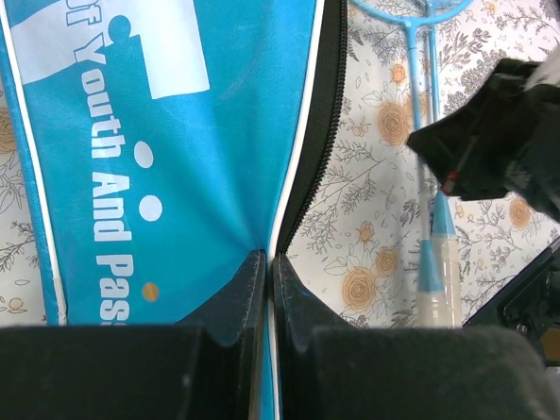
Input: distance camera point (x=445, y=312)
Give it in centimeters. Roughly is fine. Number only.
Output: 38
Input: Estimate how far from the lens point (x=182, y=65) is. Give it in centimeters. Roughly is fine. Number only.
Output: 15
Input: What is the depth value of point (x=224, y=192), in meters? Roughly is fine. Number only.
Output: 0.14
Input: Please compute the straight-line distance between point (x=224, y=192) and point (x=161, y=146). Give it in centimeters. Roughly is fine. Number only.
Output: 4
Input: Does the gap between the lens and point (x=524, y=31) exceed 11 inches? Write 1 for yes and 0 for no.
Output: 1
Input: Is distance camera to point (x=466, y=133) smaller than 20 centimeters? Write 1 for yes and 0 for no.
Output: 0
